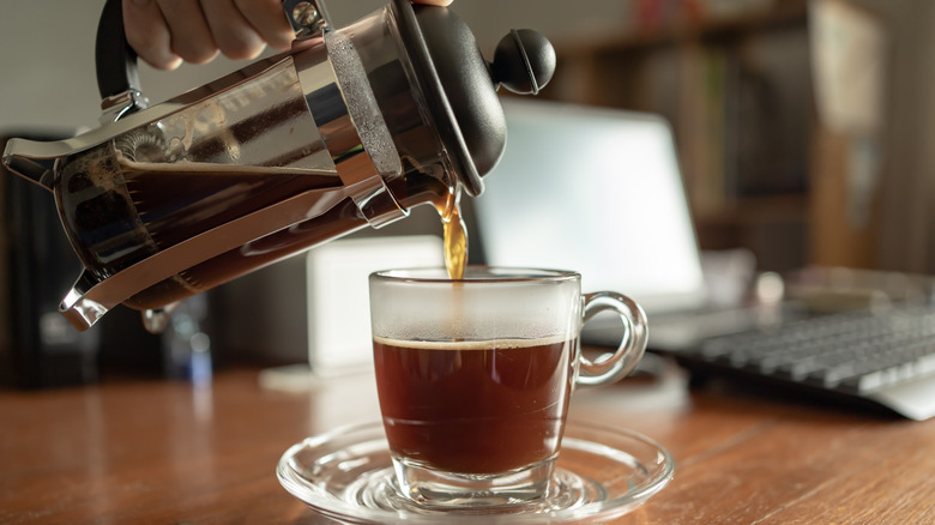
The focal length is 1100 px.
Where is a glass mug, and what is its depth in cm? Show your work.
Pixel: (484, 375)
Edge pixels: (393, 466), (580, 279)
Span in the image = sqrt((580 - 393)^2 + (466 - 279)^2) = 264 px
Real span: about 10.1 cm
Distance from the camera = focal length * real span / span in the image = 1100 * 10.1 / 264 = 42.1 cm
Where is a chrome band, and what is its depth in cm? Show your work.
Pixel: (349, 134)
Edge pixels: (311, 46), (390, 221)
Span in the image = sqrt((390 - 311)^2 + (221 - 46)^2) = 192 px
Real span: about 6.9 cm
Distance from the camera = focal length * real span / span in the image = 1100 * 6.9 / 192 = 39.5 cm
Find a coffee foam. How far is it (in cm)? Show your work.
Pixel: (474, 344)
Edge pixels: (375, 342), (569, 339)
Span in the image = sqrt((569 - 375)^2 + (342 - 339)^2) = 194 px
Real span: about 7.4 cm
Distance from the camera = focal length * real span / span in the image = 1100 * 7.4 / 194 = 42.0 cm
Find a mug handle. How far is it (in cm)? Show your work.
Pixel: (626, 345)
Edge pixels: (603, 384), (623, 295)
Span in the image = sqrt((623 - 603)^2 + (384 - 295)^2) = 91 px
Real span: about 3.8 cm
Distance from the camera = focal length * real span / span in the image = 1100 * 3.8 / 91 = 45.9 cm
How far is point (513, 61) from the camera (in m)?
0.396
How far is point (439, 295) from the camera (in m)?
0.408
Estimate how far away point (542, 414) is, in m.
0.430
